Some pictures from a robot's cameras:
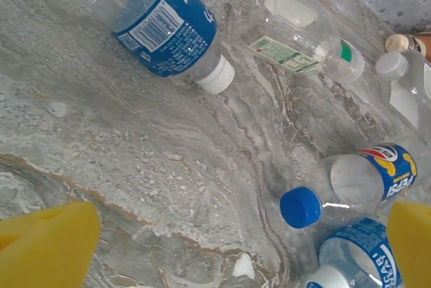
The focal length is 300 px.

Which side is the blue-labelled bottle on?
right
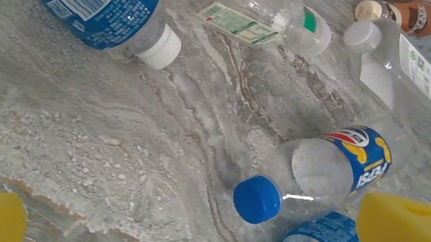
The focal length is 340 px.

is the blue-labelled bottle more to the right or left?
right
